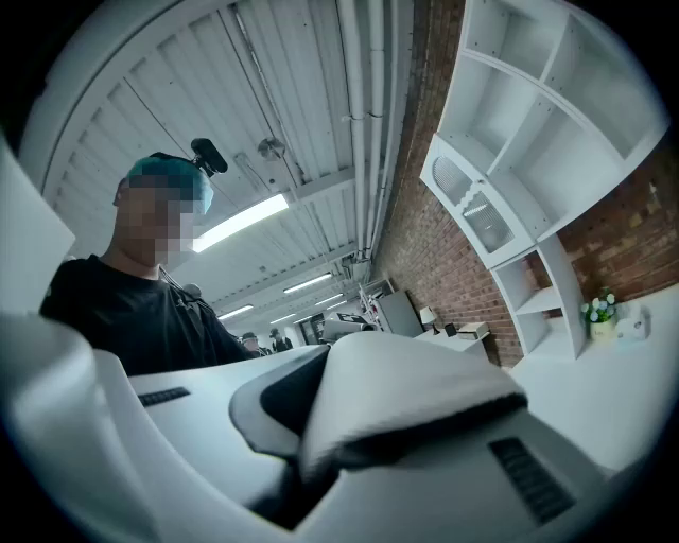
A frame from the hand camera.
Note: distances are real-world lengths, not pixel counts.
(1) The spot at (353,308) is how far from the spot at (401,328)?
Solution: ~1.98 m
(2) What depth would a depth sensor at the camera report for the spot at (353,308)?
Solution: ~4.27 m
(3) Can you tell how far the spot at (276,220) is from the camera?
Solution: ~2.15 m
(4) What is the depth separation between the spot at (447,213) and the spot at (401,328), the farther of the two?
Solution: ~1.25 m
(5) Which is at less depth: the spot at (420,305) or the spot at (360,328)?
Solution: the spot at (360,328)
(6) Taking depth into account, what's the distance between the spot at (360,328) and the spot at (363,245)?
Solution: ~2.84 m
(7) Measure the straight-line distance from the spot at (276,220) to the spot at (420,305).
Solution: ~2.51 m
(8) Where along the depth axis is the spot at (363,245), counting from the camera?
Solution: ~3.02 m
